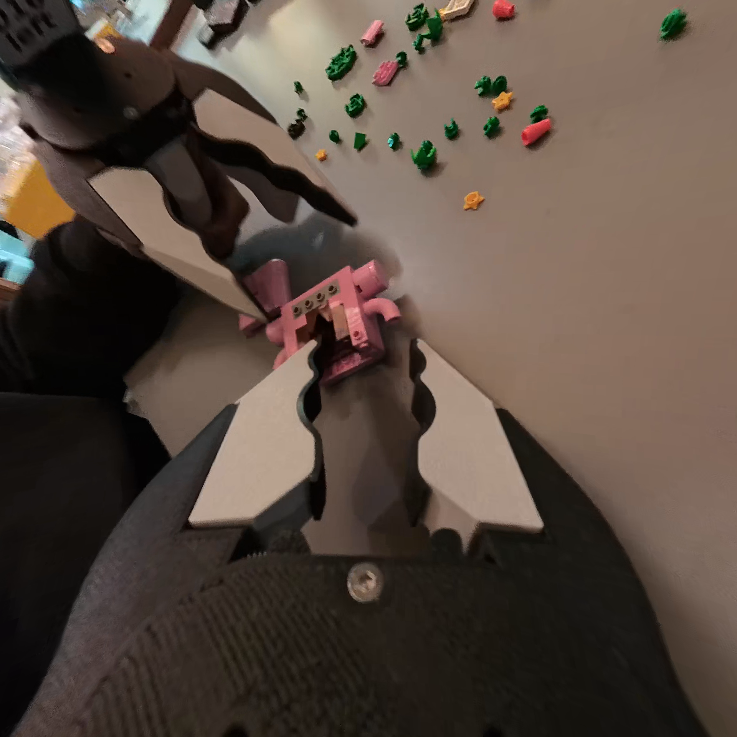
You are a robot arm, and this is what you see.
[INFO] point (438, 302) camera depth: 0.157 m.
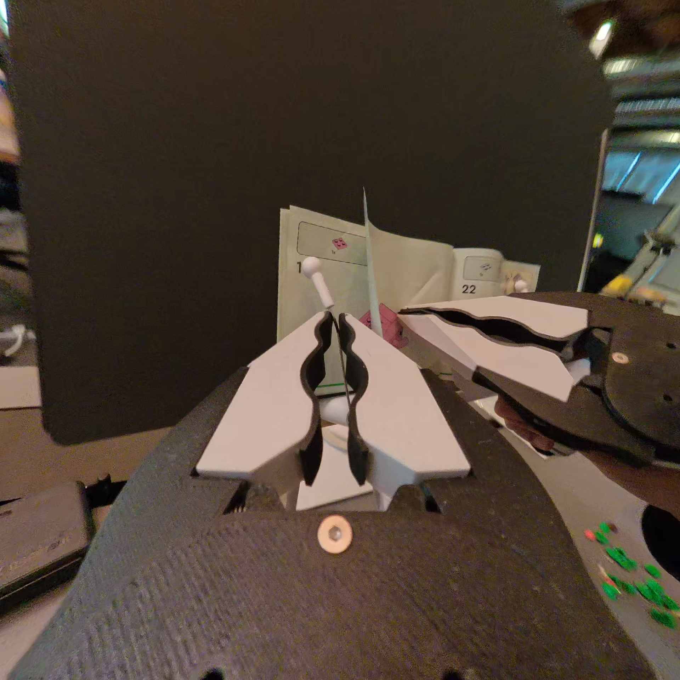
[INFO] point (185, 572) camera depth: 0.045 m.
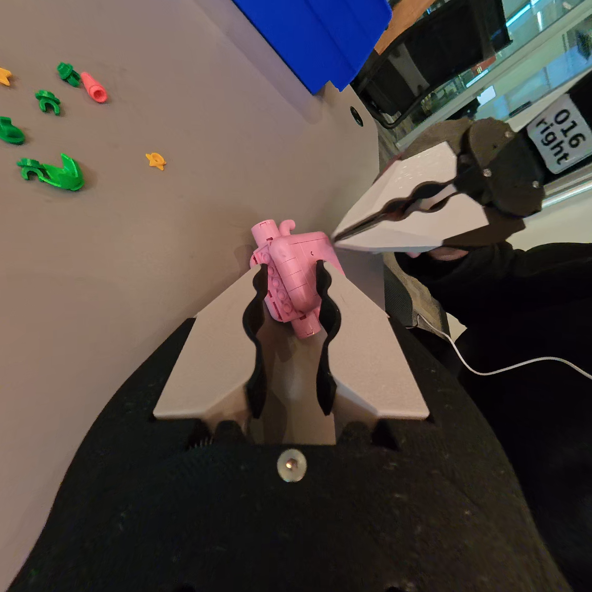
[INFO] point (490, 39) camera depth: 1.198 m.
